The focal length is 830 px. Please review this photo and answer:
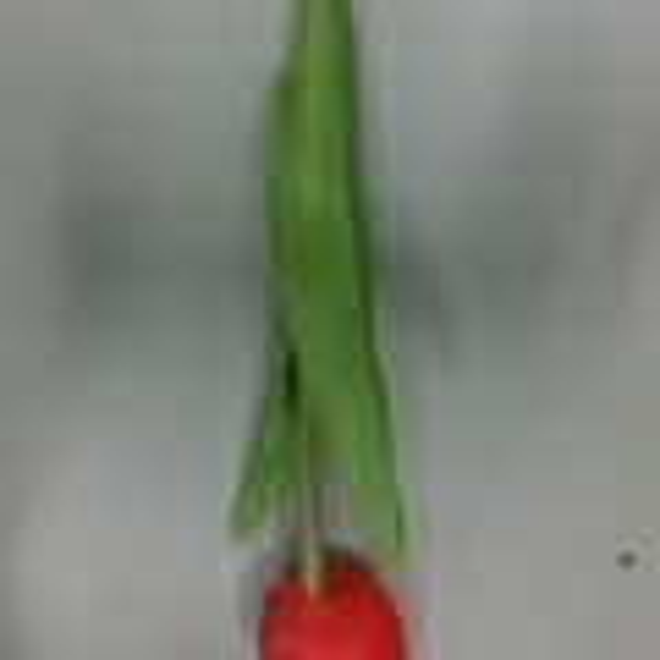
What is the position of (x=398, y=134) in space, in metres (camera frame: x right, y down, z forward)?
(0.008, -0.044, 0.165)

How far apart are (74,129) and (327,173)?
0.053 metres

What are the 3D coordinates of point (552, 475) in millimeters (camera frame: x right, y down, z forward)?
(45, 28, 192)

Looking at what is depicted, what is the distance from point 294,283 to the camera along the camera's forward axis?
6.19 inches

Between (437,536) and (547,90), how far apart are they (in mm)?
103

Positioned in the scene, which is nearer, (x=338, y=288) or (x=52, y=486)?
(x=338, y=288)

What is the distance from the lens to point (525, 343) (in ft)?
0.592

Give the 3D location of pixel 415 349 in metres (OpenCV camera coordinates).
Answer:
(0.013, -0.001, 0.182)

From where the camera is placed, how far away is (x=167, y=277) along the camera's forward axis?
0.577ft

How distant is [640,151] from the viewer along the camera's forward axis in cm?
16.5

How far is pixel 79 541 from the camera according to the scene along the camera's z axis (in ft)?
0.659

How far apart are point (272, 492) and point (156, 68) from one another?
93mm

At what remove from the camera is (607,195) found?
0.168 meters

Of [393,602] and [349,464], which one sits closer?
[349,464]

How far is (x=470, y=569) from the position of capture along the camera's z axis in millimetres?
202

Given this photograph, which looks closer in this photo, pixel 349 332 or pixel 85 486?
pixel 349 332

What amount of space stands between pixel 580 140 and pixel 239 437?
0.317 ft

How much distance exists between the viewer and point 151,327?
18.0 cm

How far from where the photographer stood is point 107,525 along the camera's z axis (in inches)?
7.84

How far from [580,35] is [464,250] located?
1.78 inches
